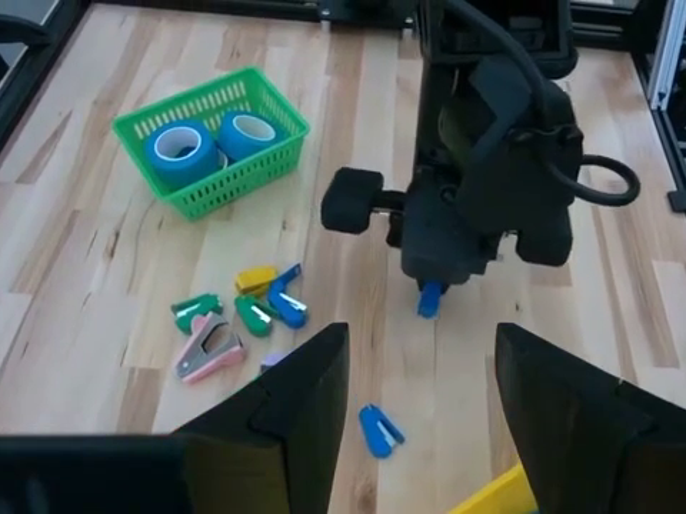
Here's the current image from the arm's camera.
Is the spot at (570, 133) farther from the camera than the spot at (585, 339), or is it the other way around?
the spot at (585, 339)
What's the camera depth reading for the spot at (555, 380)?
74 mm
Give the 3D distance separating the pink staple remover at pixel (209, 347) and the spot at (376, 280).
155 mm
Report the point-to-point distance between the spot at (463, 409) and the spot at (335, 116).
345 mm
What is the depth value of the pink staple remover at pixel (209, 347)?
393 mm
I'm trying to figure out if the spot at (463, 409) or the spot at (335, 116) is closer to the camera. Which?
the spot at (463, 409)
